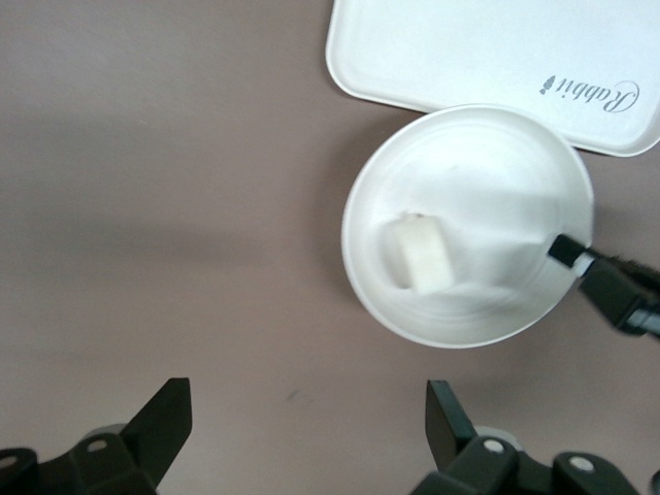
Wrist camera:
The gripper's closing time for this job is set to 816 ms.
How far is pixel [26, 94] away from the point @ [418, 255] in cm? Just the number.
37.2
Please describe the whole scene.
A round white dish holding a small pale block sits on a plain brownish-grey surface, next to a white tray with printed lettering. Black gripper fingers show along the bottom edge, and another black device reaches over the dish from the right.
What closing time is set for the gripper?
816 ms
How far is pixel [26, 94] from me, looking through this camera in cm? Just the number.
34.3
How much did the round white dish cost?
The photo can't tell me what the dish cost.
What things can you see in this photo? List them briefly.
White bowl, pale block, white tray, black gripper parts, table.
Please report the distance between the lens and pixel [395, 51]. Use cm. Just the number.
32.7
